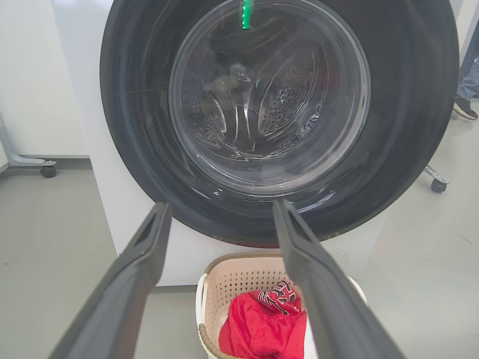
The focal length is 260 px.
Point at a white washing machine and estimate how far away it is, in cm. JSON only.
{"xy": [264, 82], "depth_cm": 44.8}
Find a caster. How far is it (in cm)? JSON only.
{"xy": [48, 171], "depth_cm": 114.8}
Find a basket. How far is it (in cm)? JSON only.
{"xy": [241, 272], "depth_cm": 58.6}
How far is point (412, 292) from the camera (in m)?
0.66
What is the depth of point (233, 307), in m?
0.51
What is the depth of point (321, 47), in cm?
40.8
